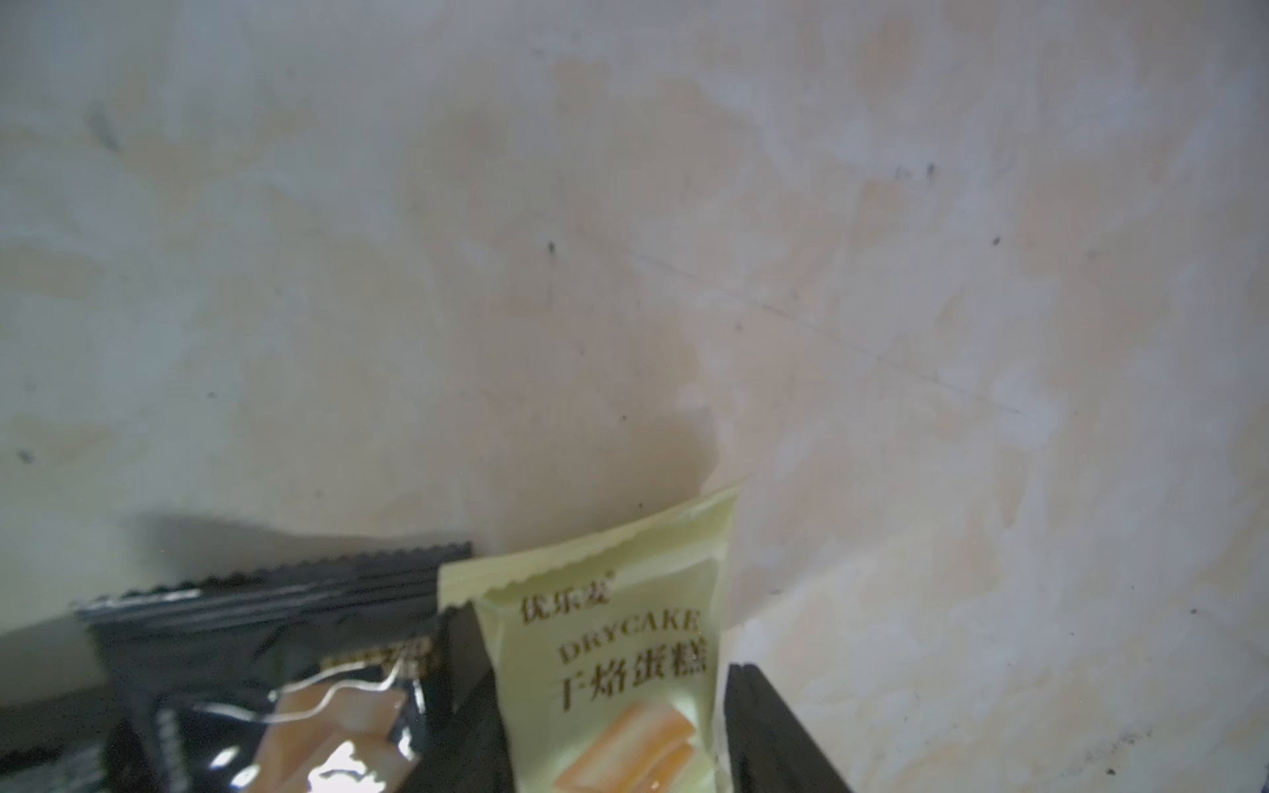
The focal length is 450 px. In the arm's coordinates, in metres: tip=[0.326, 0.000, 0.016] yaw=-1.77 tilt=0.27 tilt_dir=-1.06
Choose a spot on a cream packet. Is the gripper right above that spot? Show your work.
Cream packet: at (591, 591)
Going straight down, the gripper lands at: (629, 665)
Gap right in the image ≈ -0.009 m
Gap up in the image ≈ 0.026 m
Image right, in the arm's axes = (cos(yaw), sin(yaw)) = (cos(-1.77), sin(-1.77)) = (-0.198, -0.980)
Image up, in the arm's axes = (-sin(yaw), cos(yaw)) = (0.980, -0.198)
Move = gap right · image right + gap up · image up = -0.009 · (-0.198, -0.980) + 0.026 · (0.980, -0.198) = (0.027, 0.004) m
Goal = tip + move = (0.326, 0.000) + (0.027, 0.004) = (0.353, 0.004) m
Distance to move = √(0.027² + 0.004²) = 0.027 m
Lined up (within 0.02 m)? 0.027 ≥ 0.02, so no
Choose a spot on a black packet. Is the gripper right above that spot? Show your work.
Black packet: at (275, 618)
Going straight down, the gripper lands at: (629, 665)
Gap right in the image ≈ -0.062 m
Gap up in the image ≈ 0.021 m
Image right, in the arm's axes = (cos(yaw), sin(yaw)) = (cos(-1.77), sin(-1.77)) = (-0.198, -0.980)
Image up, in the arm's axes = (-sin(yaw), cos(yaw)) = (0.980, -0.198)
Move = gap right · image right + gap up · image up = -0.062 · (-0.198, -0.980) + 0.021 · (0.980, -0.198) = (0.033, 0.057) m
Goal = tip + move = (0.326, 0.000) + (0.033, 0.057) = (0.359, 0.057) m
Distance to move = √(0.033² + 0.057²) = 0.066 m
Lined up (within 0.02 m)? 0.066 ≥ 0.02, so no
